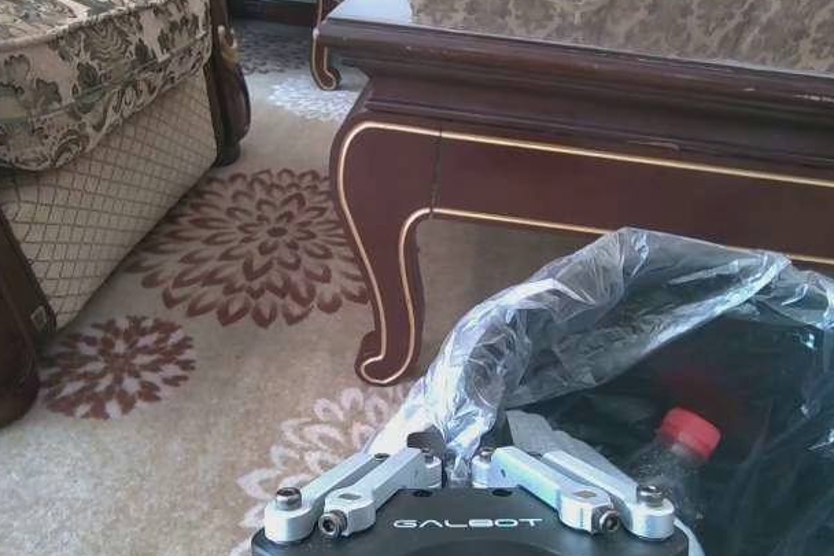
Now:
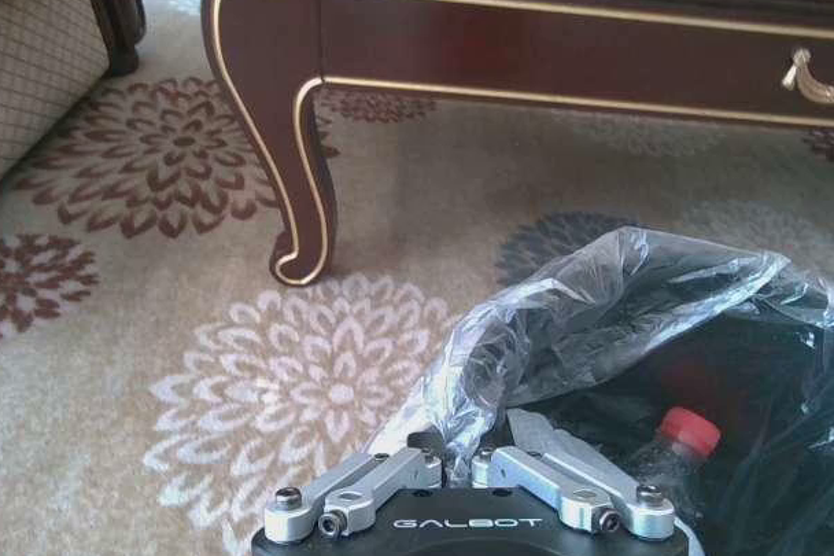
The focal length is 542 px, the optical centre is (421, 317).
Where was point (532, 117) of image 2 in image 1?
hidden
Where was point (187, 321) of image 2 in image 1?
[274, 414]
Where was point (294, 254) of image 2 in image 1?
[380, 356]
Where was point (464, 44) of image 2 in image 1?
[567, 189]
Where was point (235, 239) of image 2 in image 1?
[321, 333]
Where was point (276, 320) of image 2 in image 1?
[358, 420]
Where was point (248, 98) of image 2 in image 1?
[361, 221]
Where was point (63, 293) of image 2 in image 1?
[164, 376]
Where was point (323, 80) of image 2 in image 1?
[431, 210]
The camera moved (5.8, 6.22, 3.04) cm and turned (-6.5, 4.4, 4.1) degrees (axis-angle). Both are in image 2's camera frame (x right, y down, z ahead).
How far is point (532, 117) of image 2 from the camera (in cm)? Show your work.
Match in image 1: hidden, so can't triangulate
Estimated depth ~ 124.3 cm
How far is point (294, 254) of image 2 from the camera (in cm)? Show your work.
Match in image 1: (380, 356)
Lens distortion: small
Corrected for the turn = (380, 356) rotated by (6.5, -4.4, -4.1) degrees = (339, 299)
Disparity in x = 339 - 294 = 45 px
Pixels from centre = 339 - 421 = -82 px
Depth = (focal length * move right - pixels from centre * move ahead) / disparity = (542 * 5.8 - (-82) * 3.04) / 45 = (3143.6 - (-249.28)) / 45 = 3392.88 / 45 = 75.4 cm
